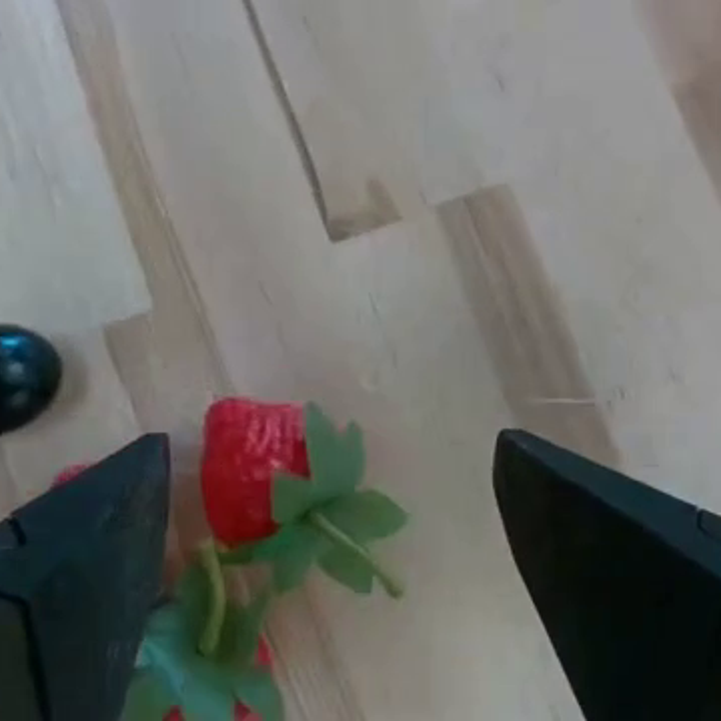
### Which of the strawberry and the dark berry is closer to the fingertips? Reply in plain English.
The closer one is the strawberry.

